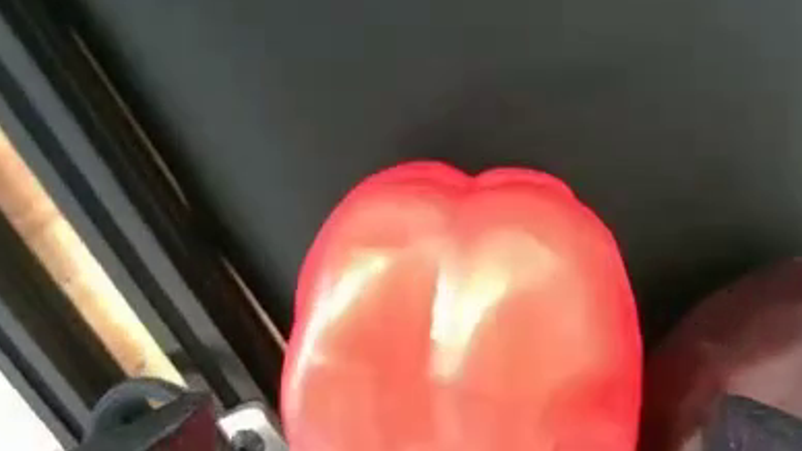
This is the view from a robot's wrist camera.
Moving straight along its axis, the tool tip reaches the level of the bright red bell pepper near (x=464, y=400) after 0.008 m.
